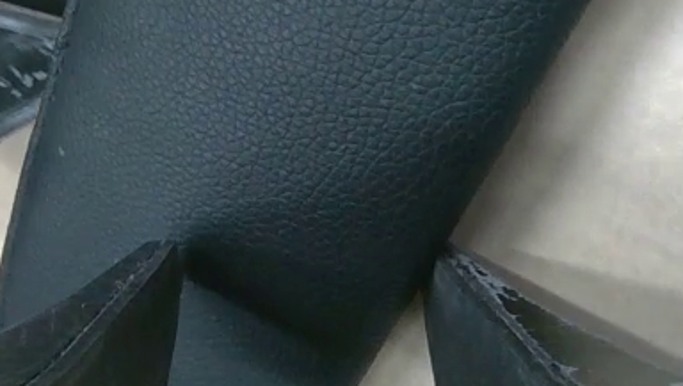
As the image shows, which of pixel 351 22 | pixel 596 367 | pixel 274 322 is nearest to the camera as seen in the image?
pixel 596 367

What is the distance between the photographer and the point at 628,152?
5.02 inches

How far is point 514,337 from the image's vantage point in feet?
0.312

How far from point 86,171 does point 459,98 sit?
81 mm

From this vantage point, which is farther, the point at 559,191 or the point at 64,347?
the point at 559,191

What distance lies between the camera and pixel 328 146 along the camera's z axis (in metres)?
0.132

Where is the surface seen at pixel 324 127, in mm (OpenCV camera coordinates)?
(-3, -11, 131)

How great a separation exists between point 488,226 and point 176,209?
2.35 inches

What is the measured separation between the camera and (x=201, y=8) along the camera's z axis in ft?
0.426

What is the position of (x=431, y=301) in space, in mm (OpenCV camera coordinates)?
(15, 19, 138)

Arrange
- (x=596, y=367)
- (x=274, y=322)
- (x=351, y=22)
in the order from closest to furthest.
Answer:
(x=596, y=367) < (x=351, y=22) < (x=274, y=322)

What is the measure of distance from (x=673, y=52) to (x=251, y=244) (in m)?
0.080

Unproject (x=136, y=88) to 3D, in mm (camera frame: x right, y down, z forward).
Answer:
(-39, -20, 143)

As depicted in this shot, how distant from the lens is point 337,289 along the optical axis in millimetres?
146

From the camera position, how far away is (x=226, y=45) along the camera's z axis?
0.131 meters

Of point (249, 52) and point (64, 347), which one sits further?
point (249, 52)

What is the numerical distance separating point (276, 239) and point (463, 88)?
4.7 centimetres

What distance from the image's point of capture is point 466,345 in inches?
4.29

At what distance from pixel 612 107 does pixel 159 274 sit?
78 mm

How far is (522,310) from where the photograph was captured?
10.6 cm

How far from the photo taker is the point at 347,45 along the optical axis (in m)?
0.123

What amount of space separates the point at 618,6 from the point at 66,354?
0.096 metres
